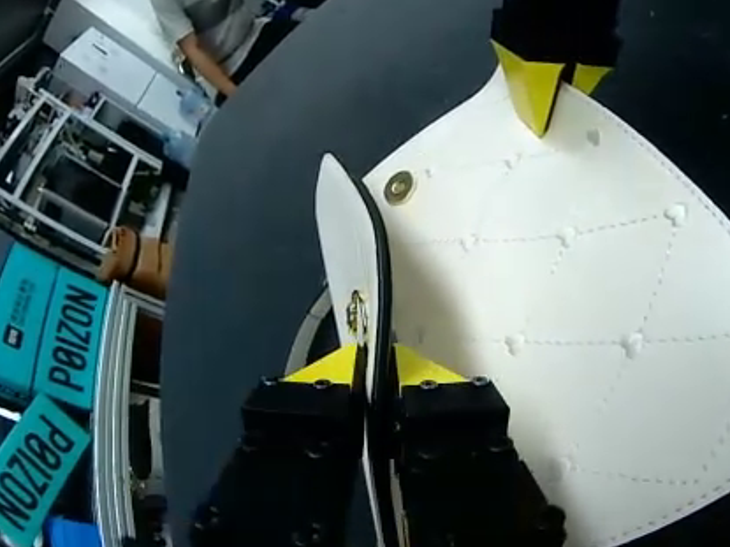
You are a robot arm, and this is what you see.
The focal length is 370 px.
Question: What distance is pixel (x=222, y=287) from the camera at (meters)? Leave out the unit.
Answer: 0.345

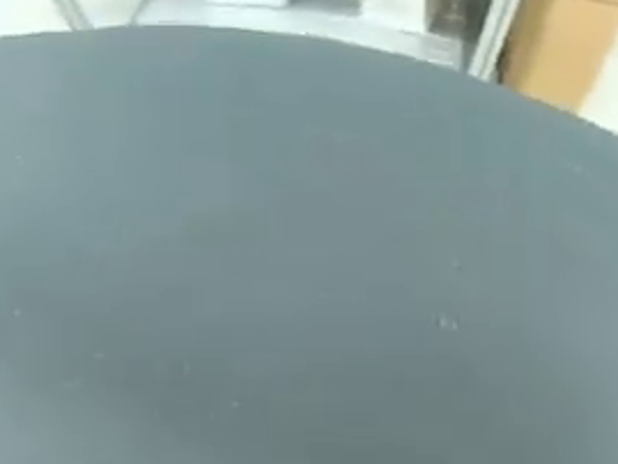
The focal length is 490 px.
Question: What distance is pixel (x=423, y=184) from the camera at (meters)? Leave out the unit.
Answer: 0.368

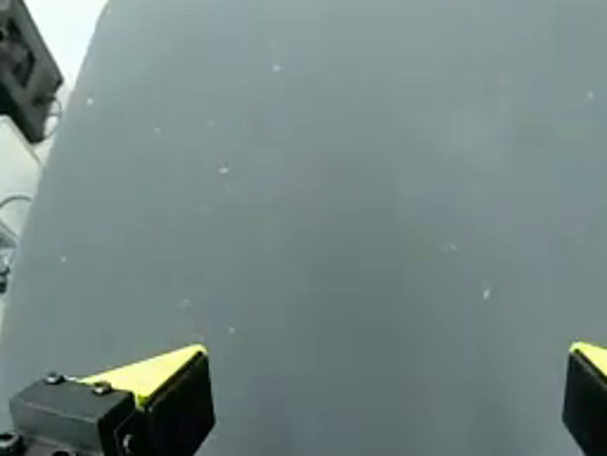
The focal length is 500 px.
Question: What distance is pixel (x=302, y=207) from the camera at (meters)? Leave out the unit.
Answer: 0.278

